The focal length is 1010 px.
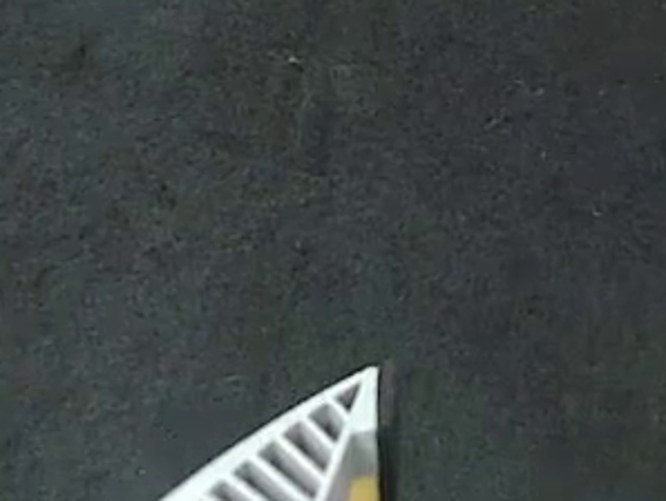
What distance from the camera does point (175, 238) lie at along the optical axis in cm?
22.9

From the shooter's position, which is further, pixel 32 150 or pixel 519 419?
pixel 32 150

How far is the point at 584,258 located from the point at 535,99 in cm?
4.2

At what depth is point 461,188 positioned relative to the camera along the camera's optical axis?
9.17 inches

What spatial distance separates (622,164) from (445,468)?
8.3 cm

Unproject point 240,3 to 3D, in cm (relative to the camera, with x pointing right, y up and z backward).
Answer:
(-2.3, 6.1, -25.2)

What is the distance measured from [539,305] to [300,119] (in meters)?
0.071

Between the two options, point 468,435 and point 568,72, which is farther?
point 568,72

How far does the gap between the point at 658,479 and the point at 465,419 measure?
4.2cm

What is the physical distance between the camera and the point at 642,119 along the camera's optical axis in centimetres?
23.9

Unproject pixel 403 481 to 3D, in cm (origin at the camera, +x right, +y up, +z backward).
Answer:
(1.4, -4.7, -20.9)

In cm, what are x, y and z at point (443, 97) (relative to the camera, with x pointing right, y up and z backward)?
(2.6, 3.7, -24.2)

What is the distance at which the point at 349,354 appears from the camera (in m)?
0.218

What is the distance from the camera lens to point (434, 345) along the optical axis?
0.219 meters

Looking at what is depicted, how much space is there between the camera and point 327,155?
0.237 m

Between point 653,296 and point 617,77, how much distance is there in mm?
57

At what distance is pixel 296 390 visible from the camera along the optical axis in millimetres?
216

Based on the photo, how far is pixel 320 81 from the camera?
244mm

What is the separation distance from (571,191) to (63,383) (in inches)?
4.66

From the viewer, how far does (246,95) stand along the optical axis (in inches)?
9.56

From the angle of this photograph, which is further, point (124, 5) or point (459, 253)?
point (124, 5)
